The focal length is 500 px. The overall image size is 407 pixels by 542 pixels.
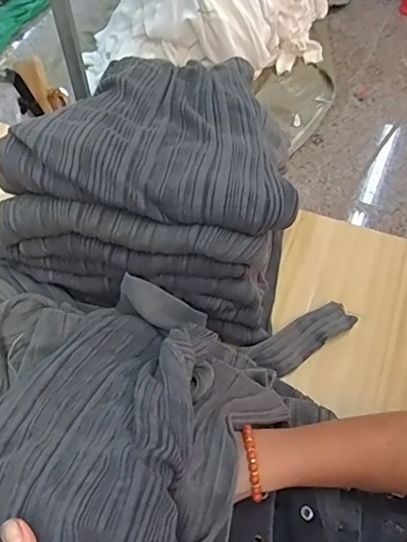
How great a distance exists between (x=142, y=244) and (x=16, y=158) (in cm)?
13.9

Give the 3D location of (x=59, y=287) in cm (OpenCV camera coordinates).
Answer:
(-16.1, 1.9, 55.5)

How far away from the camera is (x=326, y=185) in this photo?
1665 mm

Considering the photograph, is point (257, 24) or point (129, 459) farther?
point (257, 24)

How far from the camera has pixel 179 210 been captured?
1.461 feet

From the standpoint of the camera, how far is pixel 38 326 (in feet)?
1.70

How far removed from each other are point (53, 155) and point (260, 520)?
37.1 centimetres

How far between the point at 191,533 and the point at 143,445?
0.08 m

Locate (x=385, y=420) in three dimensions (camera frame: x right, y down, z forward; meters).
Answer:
(0.157, 0.130, 0.431)

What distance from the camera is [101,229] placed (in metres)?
0.47

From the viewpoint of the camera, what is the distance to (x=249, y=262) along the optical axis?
465 mm

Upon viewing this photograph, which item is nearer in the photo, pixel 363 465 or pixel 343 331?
pixel 363 465

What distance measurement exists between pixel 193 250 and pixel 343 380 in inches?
8.95

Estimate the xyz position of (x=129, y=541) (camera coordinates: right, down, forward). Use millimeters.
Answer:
(-51, 187, 340)

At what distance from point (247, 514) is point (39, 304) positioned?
29.3cm

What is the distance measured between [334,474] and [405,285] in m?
0.29

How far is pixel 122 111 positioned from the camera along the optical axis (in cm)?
50.3

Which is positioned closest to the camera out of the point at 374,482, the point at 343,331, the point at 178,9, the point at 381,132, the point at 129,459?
the point at 129,459

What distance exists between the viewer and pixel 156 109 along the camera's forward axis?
519 mm

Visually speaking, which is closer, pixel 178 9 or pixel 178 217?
pixel 178 217

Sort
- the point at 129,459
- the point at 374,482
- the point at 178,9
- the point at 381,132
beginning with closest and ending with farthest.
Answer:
the point at 129,459 < the point at 374,482 < the point at 178,9 < the point at 381,132

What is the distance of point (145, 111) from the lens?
0.51 metres

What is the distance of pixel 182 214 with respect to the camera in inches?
17.59
